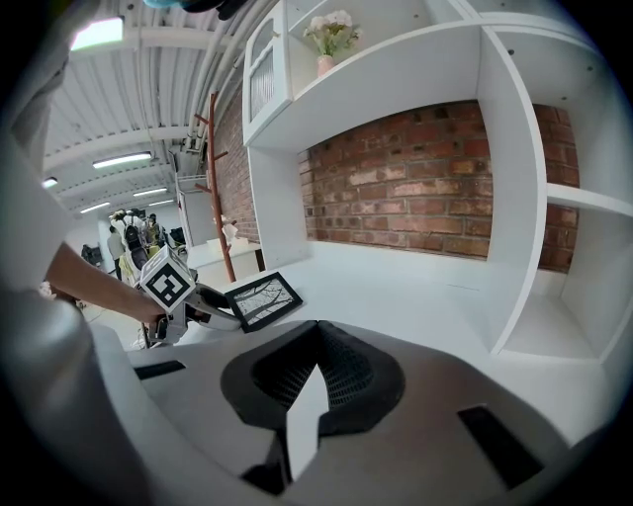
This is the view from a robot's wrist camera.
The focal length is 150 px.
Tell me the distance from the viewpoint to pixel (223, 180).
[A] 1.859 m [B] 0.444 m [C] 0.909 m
A
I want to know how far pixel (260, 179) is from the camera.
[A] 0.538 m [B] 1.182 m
A
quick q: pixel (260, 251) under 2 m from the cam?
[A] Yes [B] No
A
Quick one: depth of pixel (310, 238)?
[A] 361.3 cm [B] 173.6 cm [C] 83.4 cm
C
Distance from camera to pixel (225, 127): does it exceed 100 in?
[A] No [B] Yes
A
